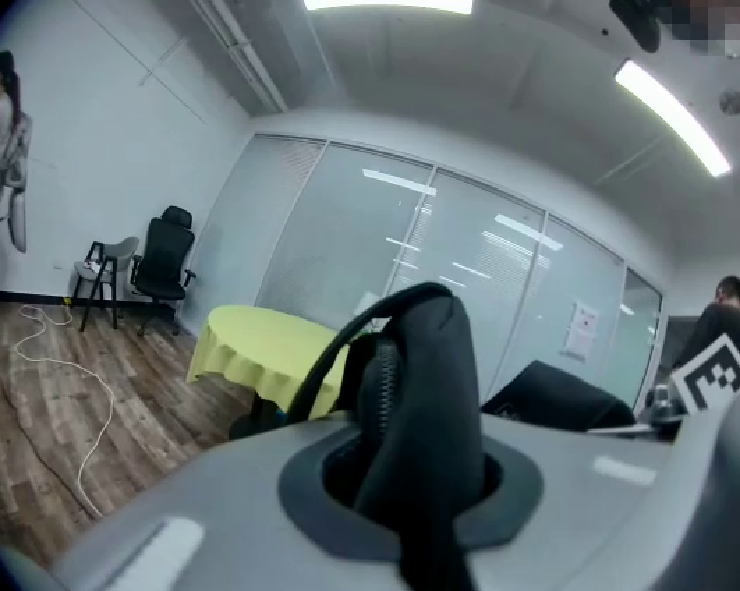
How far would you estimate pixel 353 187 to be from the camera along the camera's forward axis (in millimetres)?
1821

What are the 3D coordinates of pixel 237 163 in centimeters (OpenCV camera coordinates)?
(-161.4, -155.9, 210.4)

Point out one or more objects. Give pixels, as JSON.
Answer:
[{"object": "black strap", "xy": [328, 363]}]

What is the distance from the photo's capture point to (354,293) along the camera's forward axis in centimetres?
172.9

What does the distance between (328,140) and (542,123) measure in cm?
240.4

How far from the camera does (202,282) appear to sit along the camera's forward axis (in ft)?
6.631

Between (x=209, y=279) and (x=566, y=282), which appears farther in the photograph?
(x=209, y=279)

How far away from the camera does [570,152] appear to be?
1.431m

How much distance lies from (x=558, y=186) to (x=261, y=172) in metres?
3.116

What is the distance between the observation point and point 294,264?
6.030 feet

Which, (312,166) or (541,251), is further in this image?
(312,166)

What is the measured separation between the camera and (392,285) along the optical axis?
5.522ft

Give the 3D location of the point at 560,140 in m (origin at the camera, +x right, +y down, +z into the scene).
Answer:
(2.059, -1.771, 1.452)

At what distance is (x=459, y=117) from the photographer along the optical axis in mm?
1692

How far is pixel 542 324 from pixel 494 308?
49.5 centimetres

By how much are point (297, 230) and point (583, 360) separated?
2946 millimetres

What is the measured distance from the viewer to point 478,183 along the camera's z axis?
163.0 centimetres

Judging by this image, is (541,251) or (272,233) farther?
(272,233)
